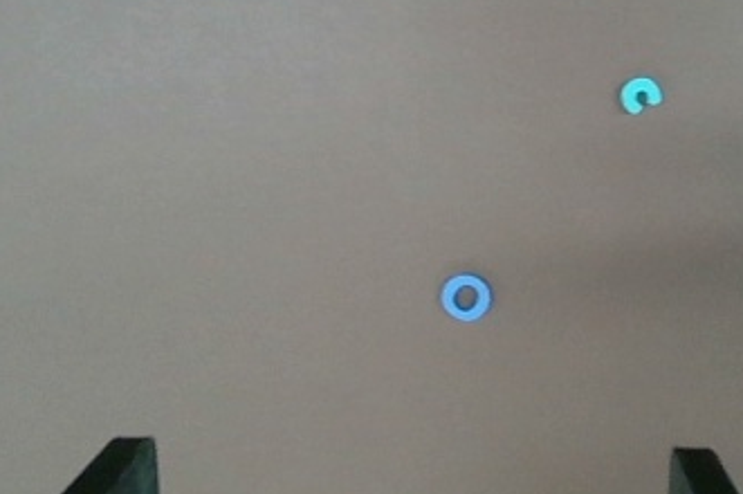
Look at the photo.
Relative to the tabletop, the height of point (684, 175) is 0.0 cm.
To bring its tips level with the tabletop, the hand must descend 44.1 cm.
